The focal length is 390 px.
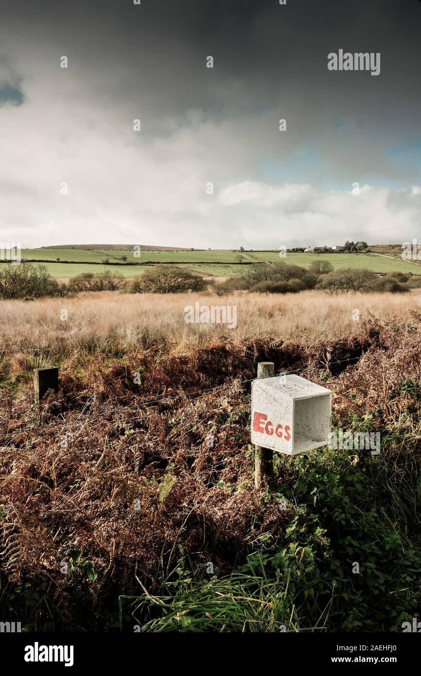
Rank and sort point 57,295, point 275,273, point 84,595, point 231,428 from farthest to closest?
1. point 275,273
2. point 57,295
3. point 231,428
4. point 84,595

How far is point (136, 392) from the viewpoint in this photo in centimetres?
577

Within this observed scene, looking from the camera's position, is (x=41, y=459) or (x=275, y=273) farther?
(x=275, y=273)

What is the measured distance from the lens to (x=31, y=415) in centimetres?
446

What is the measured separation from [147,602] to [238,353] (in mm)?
4900

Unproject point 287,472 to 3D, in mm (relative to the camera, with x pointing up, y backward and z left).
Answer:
(-1140, -3318, -650)

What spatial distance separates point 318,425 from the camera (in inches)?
112

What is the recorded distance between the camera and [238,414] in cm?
439

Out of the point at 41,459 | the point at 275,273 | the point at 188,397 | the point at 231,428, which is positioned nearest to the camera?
the point at 41,459

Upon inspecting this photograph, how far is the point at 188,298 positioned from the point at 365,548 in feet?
44.9

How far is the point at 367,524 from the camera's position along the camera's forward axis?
312 centimetres

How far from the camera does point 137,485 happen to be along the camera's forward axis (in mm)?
2957

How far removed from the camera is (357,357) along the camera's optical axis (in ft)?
23.9

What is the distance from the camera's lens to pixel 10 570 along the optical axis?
243 centimetres

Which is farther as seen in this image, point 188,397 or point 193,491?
point 188,397

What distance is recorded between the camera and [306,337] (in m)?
8.21

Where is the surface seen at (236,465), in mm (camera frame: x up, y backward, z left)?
(-1182, -3623, -236)

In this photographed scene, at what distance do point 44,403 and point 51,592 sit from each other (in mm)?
2562

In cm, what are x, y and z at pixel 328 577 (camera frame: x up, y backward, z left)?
(-163, -266, -81)

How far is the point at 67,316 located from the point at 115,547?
825 centimetres

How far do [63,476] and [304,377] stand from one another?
3.73 metres

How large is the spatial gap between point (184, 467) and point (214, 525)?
0.92 meters
